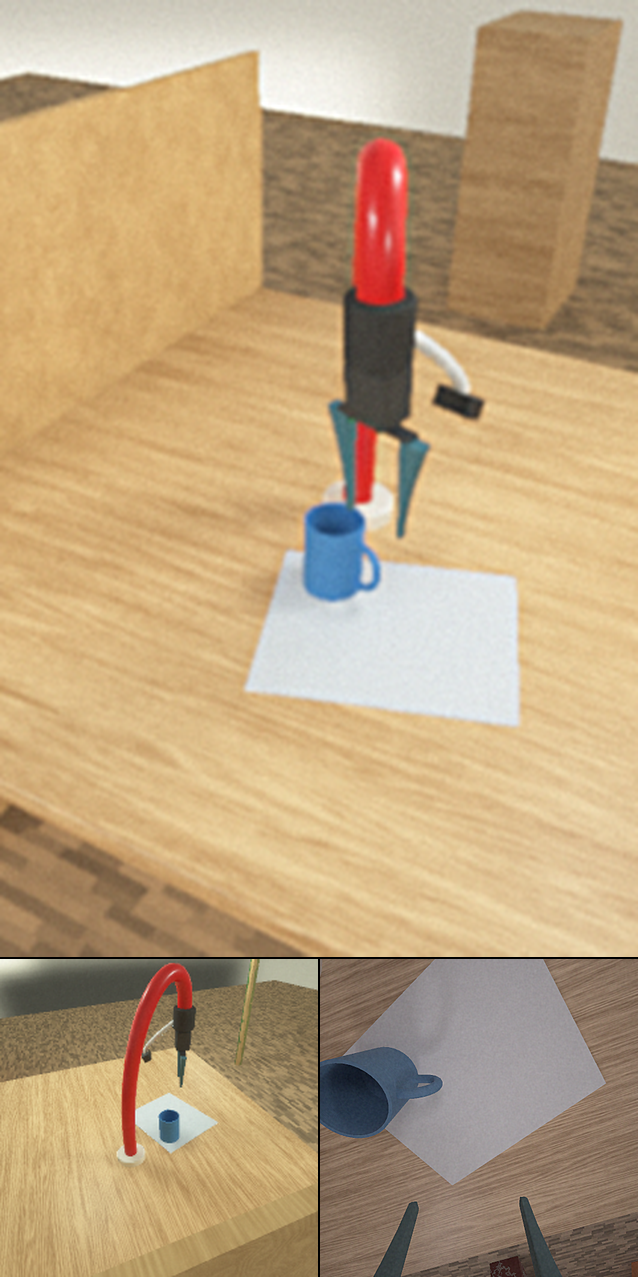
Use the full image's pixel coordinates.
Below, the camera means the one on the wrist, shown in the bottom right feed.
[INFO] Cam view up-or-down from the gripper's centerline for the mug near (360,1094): up
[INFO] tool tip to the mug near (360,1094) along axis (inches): 5.3
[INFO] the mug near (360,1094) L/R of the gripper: left
